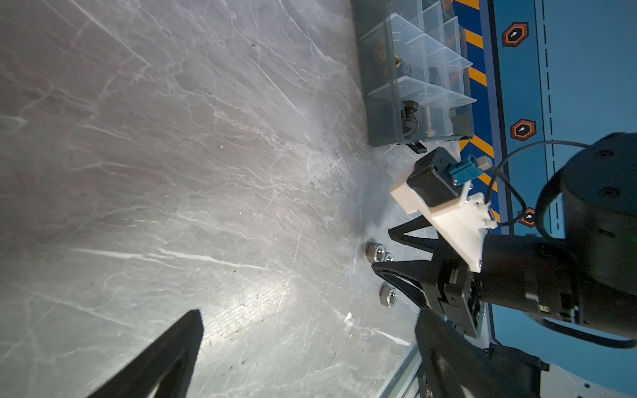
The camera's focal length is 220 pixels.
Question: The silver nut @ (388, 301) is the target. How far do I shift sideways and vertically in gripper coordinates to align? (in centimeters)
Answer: Right 10.5 cm, down 17.0 cm

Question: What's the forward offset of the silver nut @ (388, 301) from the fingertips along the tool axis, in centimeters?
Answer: 14.8 cm

